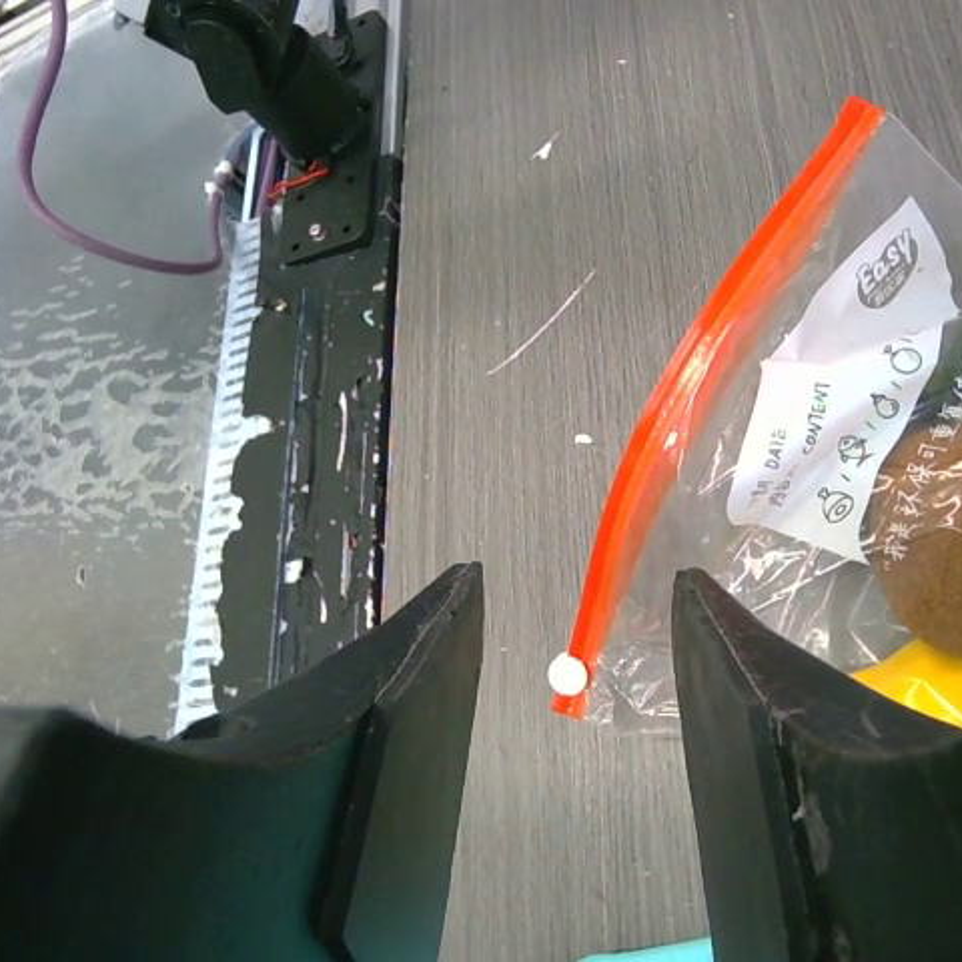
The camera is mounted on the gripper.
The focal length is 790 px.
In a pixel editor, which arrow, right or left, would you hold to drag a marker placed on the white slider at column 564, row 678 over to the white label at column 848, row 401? right
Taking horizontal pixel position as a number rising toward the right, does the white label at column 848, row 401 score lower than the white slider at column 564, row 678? no
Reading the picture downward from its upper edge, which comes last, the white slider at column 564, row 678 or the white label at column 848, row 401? the white slider
